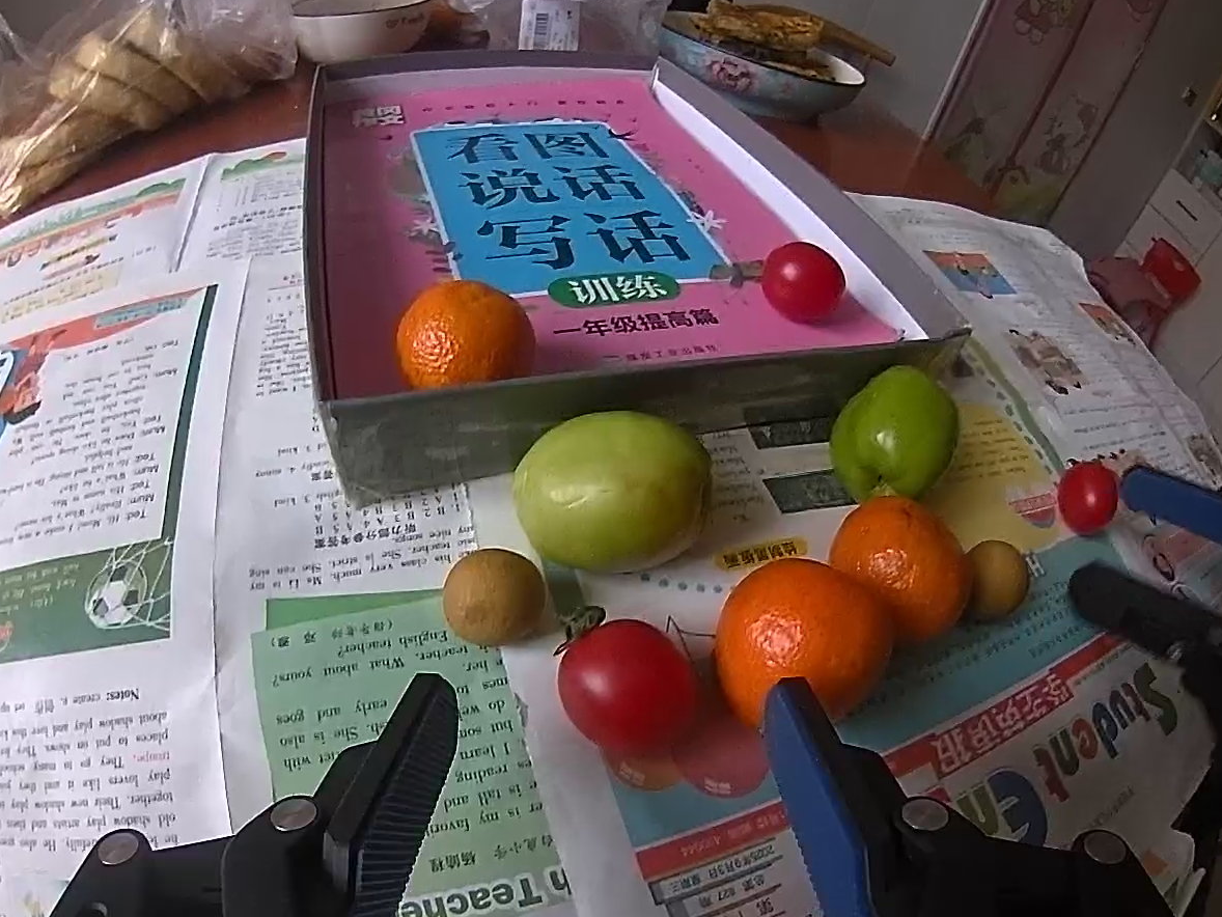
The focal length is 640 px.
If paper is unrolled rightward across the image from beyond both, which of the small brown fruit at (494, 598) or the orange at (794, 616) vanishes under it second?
the orange
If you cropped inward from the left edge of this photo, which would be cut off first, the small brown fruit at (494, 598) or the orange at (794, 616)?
the small brown fruit
